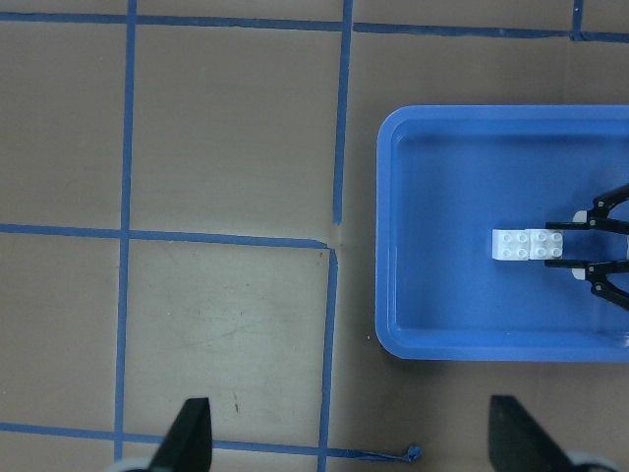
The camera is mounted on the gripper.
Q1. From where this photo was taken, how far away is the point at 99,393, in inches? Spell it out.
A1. twenty-one inches

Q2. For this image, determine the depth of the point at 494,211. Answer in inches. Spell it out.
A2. twenty inches

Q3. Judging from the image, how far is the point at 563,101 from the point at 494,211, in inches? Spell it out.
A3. five inches

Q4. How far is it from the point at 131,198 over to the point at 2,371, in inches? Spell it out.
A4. ten inches

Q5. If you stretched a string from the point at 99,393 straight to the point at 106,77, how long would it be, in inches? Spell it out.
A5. fourteen inches

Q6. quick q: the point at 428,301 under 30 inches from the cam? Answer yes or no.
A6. yes

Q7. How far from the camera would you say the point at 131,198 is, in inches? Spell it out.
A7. twenty-one inches

